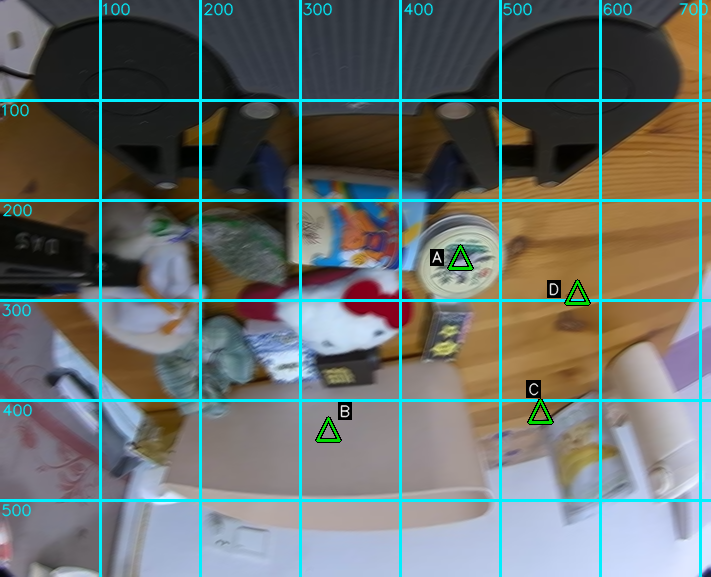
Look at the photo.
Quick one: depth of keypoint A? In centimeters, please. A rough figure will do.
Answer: The depth is 18cm.
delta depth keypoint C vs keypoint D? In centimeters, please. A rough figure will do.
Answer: Keypoint C sits 13cm further back.
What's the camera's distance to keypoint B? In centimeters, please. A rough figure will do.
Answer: 22cm from the camera.
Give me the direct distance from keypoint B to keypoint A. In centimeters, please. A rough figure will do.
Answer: Approximately 15cm.
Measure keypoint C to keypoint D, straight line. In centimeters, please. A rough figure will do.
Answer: Approximately 21cm.
